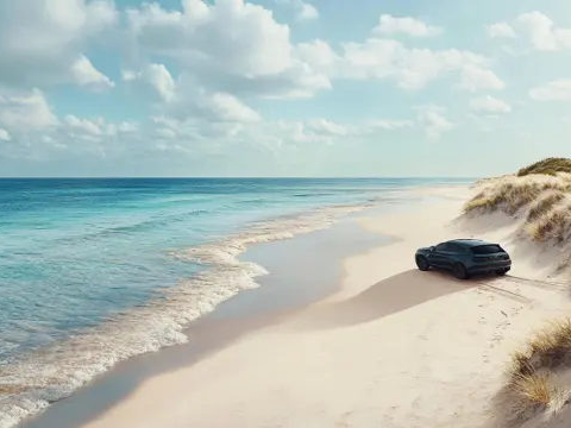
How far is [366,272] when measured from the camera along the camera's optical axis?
21673 mm

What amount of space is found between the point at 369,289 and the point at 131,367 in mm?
9857

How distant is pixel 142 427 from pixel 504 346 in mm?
8489

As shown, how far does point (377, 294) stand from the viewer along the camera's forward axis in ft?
58.7

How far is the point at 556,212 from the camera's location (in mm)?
22329

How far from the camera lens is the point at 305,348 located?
12.7 m

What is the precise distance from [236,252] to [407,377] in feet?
65.4

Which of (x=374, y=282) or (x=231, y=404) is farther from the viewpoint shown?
(x=374, y=282)

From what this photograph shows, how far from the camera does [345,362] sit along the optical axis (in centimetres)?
1139

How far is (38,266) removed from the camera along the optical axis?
1026 inches

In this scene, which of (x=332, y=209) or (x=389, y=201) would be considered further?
(x=389, y=201)

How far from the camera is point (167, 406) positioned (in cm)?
1013

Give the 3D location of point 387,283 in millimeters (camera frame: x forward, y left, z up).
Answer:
(19400, -4387, -2998)

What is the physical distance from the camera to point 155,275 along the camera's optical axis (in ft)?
76.0

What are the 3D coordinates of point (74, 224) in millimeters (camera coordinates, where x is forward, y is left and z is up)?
(48414, 21936, -1061)

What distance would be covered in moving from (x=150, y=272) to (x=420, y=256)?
13556 millimetres

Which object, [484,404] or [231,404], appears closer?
[484,404]

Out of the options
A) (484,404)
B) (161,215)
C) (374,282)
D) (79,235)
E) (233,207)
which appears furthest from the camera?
(233,207)

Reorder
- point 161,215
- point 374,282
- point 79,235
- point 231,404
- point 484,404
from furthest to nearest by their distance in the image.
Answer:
point 161,215, point 79,235, point 374,282, point 231,404, point 484,404

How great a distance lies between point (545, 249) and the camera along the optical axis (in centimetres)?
2103

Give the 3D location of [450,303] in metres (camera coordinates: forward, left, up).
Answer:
(15.43, -5.68, -3.10)

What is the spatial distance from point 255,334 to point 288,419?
5.52 meters

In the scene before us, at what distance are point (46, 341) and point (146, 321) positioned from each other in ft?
10.0
